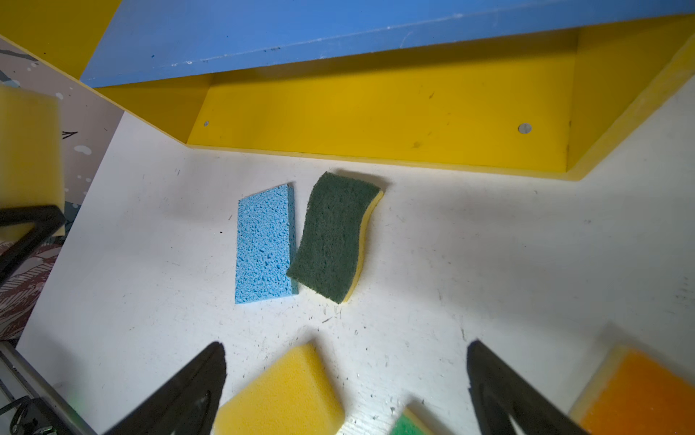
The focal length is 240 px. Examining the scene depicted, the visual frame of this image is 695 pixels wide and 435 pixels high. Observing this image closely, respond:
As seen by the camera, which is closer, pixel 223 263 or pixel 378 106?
pixel 378 106

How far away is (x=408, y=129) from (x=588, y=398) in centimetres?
23.1

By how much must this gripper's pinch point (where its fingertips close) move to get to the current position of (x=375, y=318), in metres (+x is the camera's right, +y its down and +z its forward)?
(0.026, 0.038, 0.129)

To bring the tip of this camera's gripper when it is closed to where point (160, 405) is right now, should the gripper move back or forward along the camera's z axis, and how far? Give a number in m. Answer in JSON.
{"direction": "back", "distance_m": 0.030}

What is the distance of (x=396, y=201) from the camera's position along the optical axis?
0.247 m

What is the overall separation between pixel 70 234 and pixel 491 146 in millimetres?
742

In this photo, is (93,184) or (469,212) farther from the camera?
(93,184)

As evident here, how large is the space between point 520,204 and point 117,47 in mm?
432

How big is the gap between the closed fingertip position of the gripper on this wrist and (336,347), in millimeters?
151

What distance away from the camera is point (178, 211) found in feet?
1.237

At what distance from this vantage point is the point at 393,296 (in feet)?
0.733

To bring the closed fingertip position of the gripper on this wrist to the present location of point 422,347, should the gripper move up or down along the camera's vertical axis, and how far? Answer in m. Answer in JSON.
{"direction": "down", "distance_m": 0.052}

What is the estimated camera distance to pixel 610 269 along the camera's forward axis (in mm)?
172

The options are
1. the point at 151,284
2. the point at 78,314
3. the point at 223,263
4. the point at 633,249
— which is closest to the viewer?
the point at 633,249

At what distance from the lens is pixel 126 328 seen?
0.349 m

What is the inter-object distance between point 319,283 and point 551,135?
0.231 meters

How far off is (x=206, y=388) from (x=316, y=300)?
17.0cm

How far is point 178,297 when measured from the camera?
326 millimetres

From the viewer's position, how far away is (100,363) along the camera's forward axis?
0.350 m

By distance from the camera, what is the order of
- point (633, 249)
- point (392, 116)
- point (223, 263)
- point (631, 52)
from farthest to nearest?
point (223, 263), point (392, 116), point (633, 249), point (631, 52)

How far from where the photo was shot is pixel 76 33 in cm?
27.8

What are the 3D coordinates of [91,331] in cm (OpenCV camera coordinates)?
(-39.7, 16.9, 37.9)

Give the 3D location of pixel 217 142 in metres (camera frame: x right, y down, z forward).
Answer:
(-0.195, -0.102, 0.369)

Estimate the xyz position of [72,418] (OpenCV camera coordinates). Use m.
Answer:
(-0.374, 0.260, 0.334)

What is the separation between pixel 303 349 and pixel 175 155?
391mm

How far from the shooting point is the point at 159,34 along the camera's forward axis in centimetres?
23.2
